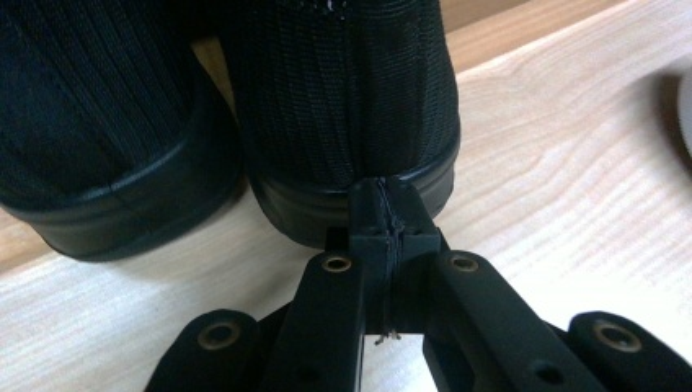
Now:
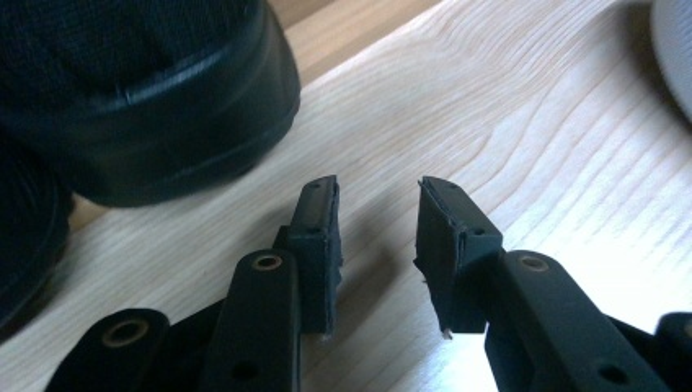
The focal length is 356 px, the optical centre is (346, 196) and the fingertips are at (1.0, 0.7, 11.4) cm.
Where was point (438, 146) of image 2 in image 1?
[502, 157]
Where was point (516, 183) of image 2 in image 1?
[558, 194]
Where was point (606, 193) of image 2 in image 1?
[624, 213]
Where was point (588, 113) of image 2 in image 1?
[620, 152]
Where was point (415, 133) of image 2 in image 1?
[486, 144]
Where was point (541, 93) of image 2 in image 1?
[585, 131]
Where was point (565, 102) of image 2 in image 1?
[603, 141]
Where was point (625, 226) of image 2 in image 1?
[635, 239]
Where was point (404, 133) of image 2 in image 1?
[478, 143]
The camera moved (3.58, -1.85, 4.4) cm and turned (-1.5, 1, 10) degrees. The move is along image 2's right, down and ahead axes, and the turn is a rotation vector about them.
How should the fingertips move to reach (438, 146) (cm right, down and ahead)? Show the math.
Same point in image 1: (502, 157)
Lens distortion: small
With the camera's turn undone = (502, 157) rotated by (1.5, -1, -10) degrees = (485, 122)
Disparity in x = 485 - 438 = 47 px
Pixels from centre = 485 - 346 = 139 px
Depth = (focal length · move right - pixels from centre · move ahead) / disparity = (356 · 3.58 - 139 · 4.4) / 47 = (1274.48 - 611.6) / 47 = 662.88 / 47 = 14.1 cm
Right of the camera = (x - centre x) · depth / focal length = (438 - 346) · 14.1 / 356 = 3.6 cm
Down from the camera = (y - centre y) · depth / focal length = (146 - 196) · 14.1 / 356 = -2.0 cm
Offset = (right, down, depth) - fingertips = (3.6, -2.0, 14.1) - (1.0, 0.7, 11.4) = (2.6, -2.7, 2.7) cm
Between the fingers? no
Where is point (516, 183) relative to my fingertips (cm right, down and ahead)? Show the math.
Same point in image 1: (558, 194)
Lens distortion: small
With the camera's turn undone = (558, 194) rotated by (1.5, -1, -10) degrees = (546, 149)
Disparity in y = 149 - 183 = -34 px
Pixels from centre = 149 - 196 = -47 px
Depth = (focal length · move down - pixels from centre · move ahead) / disparity = (356 · (-1.85) - (-47) · 4.4) / (-34) = (-658.6 - (-206.8)) / (-34) = -451.8 / (-34) = 13.3 cm
Right of the camera = (x - centre x) · depth / focal length = (516 - 346) · 13.3 / 356 = 6.4 cm
Down from the camera = (y - centre y) · depth / focal length = (183 - 196) · 13.3 / 356 = -0.5 cm
Offset = (right, down, depth) - fingertips = (6.4, -0.5, 13.3) - (1.0, 0.7, 11.4) = (5.4, -1.2, 1.9) cm
Between the fingers? no
